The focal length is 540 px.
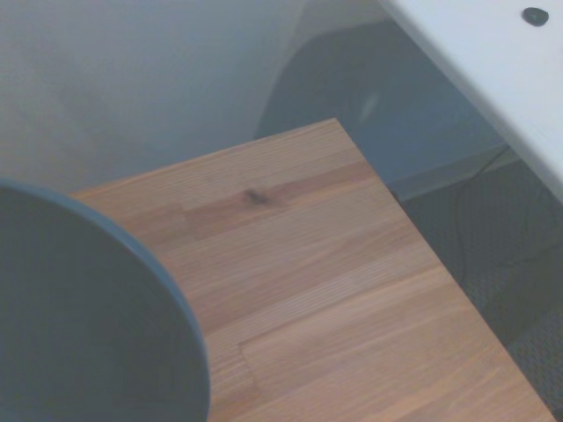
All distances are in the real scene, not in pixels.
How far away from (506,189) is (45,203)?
155.7 cm

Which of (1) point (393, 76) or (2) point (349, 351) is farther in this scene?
(1) point (393, 76)

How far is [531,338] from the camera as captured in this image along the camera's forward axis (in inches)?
49.93

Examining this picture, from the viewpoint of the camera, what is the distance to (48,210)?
24.8 cm

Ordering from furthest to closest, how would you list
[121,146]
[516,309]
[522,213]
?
[522,213]
[516,309]
[121,146]

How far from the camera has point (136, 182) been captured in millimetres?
468

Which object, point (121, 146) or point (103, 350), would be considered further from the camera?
point (121, 146)

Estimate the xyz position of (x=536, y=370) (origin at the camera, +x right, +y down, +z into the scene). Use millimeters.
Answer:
(575, 353, 1226)

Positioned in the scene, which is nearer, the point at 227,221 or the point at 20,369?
the point at 20,369

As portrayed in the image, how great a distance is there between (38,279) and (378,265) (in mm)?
262

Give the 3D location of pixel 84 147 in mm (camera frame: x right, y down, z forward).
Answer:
(-278, -95, 774)

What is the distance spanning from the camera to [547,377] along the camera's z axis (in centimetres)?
122.0

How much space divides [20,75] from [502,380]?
0.598 meters

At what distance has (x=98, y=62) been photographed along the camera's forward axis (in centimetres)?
67.7

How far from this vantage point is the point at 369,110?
1048 mm

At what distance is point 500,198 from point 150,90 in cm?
116.4

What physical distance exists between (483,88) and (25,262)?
0.468 meters

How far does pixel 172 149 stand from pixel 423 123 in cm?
59.0

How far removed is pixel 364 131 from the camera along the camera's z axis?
1098 mm

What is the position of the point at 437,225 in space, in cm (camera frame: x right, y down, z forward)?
(43.3, 3.2, 149.2)

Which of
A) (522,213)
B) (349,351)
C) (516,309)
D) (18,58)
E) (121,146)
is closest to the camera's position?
(349,351)

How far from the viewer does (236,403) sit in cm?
36.7

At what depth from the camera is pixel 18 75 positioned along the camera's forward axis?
640 millimetres
